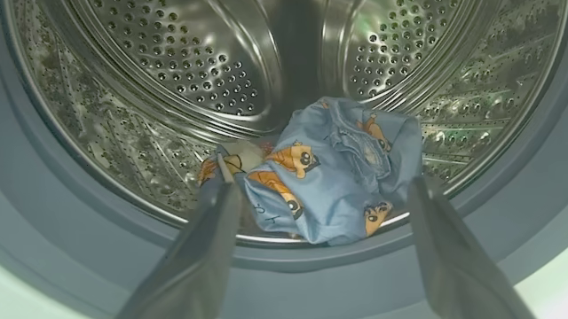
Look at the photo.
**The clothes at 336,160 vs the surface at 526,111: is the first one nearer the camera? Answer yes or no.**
No

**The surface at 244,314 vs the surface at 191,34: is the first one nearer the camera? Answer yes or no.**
Yes

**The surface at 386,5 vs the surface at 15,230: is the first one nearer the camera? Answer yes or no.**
No

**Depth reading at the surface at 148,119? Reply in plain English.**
That's 534 millimeters.

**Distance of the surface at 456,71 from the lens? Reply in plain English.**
The surface at 456,71 sits about 513 millimeters away.

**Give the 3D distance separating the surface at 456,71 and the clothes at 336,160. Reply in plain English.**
Looks like 275 millimeters.

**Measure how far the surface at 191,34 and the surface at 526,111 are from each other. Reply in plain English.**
~384 millimeters

